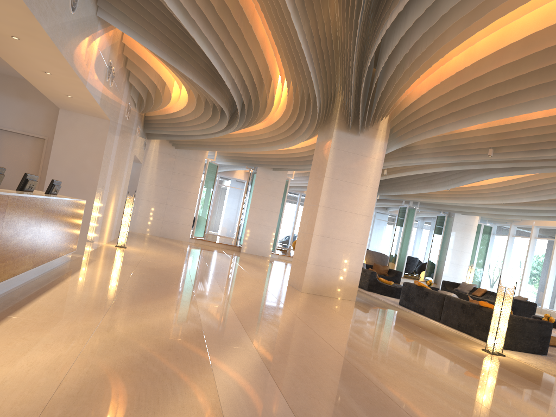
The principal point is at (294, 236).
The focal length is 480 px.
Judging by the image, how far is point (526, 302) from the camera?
46.1ft

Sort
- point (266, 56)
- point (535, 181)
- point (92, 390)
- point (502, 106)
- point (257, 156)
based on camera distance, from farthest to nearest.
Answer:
point (257, 156) > point (535, 181) > point (266, 56) > point (502, 106) > point (92, 390)

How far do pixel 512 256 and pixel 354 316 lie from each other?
15.9 m

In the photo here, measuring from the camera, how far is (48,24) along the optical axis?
4574 mm

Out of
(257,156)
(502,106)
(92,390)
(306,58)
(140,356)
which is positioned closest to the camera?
(92,390)

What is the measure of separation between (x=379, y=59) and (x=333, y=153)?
3.13 m

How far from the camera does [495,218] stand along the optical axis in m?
22.1

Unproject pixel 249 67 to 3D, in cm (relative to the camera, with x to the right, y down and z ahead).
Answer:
(-75, -282, 803)

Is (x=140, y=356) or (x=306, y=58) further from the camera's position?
(x=306, y=58)

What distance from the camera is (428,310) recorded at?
1013 centimetres

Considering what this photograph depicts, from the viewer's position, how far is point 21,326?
4004 mm

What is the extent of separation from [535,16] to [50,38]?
5.15 m

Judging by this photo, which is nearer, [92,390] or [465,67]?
[92,390]

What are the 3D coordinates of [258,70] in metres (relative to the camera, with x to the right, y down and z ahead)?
(-0.67, -3.03, 8.83)

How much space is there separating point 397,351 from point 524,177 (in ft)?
30.9

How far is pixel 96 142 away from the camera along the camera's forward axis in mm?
9086

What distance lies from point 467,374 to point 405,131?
5727 millimetres

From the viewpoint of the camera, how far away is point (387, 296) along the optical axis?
12943 mm

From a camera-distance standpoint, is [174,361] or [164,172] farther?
[164,172]

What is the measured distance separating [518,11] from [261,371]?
4.71 m

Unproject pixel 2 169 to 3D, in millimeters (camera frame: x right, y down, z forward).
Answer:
(-3105, -714, 5116)

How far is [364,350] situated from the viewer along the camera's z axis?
18.8 feet

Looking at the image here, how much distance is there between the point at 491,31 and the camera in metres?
5.74
